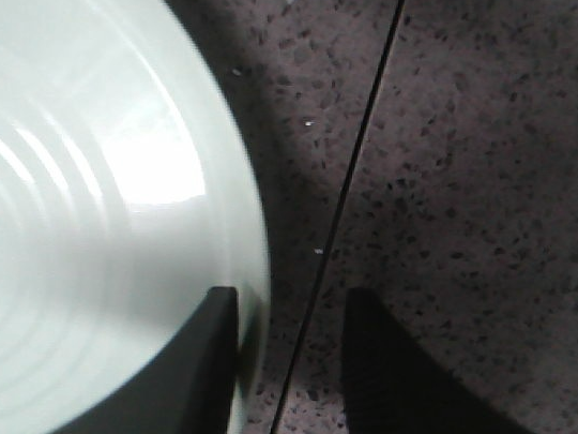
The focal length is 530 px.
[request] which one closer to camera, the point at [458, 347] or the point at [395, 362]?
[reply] point at [395, 362]
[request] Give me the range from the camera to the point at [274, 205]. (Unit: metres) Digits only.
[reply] 0.129
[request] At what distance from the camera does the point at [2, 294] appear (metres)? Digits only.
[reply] 0.132
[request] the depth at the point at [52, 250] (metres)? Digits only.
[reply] 0.128
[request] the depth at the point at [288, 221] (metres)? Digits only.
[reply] 0.130
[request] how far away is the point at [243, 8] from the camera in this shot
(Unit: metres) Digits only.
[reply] 0.117
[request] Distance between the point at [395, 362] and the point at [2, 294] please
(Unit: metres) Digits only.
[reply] 0.098
